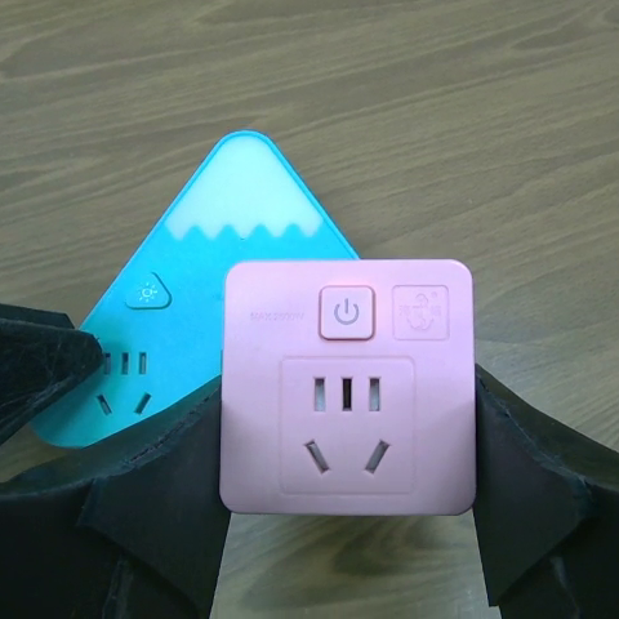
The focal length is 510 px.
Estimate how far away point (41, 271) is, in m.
0.227
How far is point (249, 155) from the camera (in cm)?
19.3
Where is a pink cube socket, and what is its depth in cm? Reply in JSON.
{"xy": [350, 353], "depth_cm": 11.8}
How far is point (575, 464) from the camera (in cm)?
7.8
